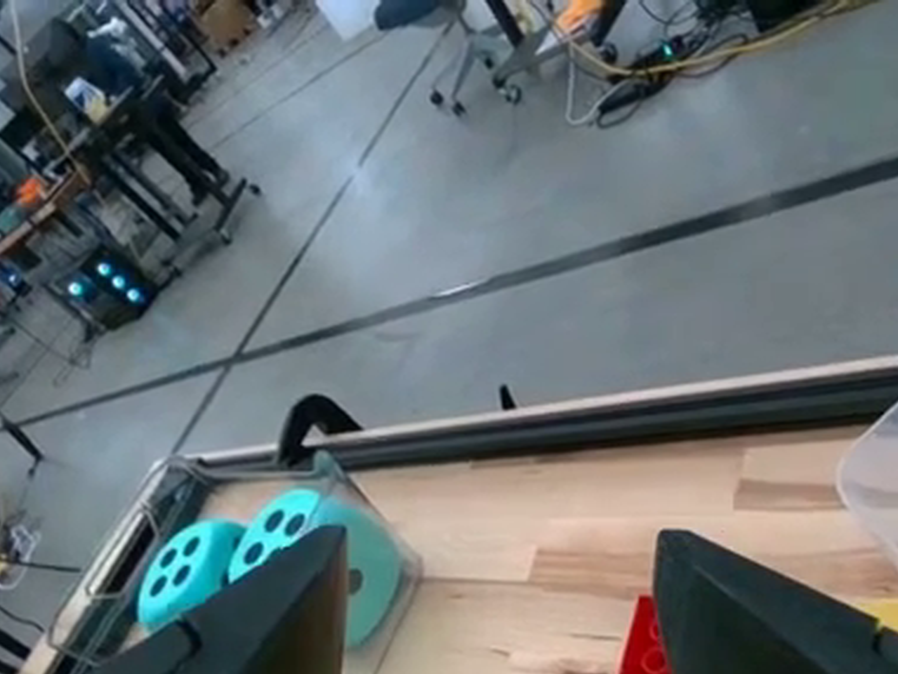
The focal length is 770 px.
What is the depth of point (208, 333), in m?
3.94
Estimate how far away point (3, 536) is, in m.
3.81
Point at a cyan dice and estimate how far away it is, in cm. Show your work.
Location: (187, 566)
Opposite edges: (143, 622), (230, 523)
Apparent size = sqrt((230 - 143)^2 + (622 - 523)^2) = 132 px
Physical size: about 9.1 cm
Depth = focal length * physical size / apparent size = 770 * 9.1 / 132 = 53.1 cm
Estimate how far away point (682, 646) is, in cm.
9.6
